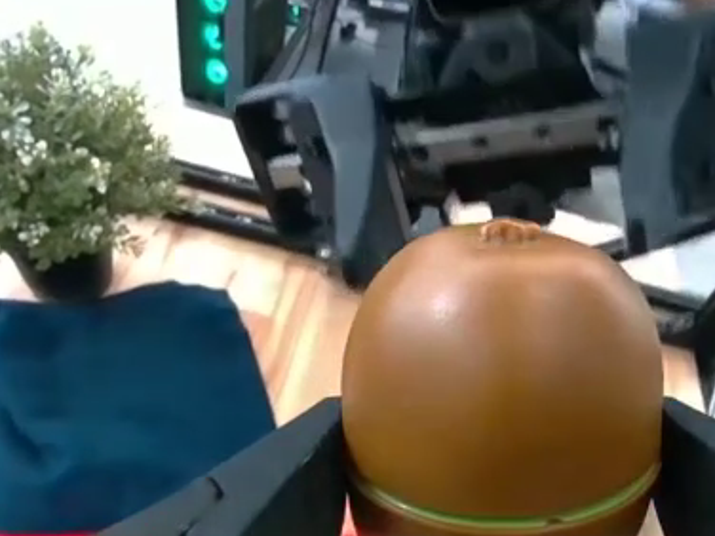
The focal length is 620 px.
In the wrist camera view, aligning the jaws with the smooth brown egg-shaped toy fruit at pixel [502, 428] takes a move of 4 millimetres left and 16 millimetres up.
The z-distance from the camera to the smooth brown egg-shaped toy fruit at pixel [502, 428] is 79 millimetres.
